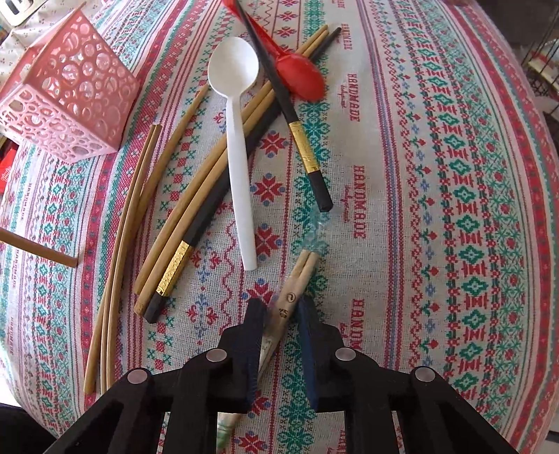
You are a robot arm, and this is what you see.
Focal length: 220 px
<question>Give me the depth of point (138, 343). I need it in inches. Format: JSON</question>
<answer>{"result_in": 4.7}</answer>
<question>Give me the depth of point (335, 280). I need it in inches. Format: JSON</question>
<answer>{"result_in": 4.5}</answer>
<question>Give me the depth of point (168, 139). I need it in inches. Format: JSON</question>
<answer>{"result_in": 5.6}</answer>
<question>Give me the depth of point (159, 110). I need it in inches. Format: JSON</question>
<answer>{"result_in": 5.8}</answer>
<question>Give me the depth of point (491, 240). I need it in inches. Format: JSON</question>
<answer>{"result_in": 4.2}</answer>
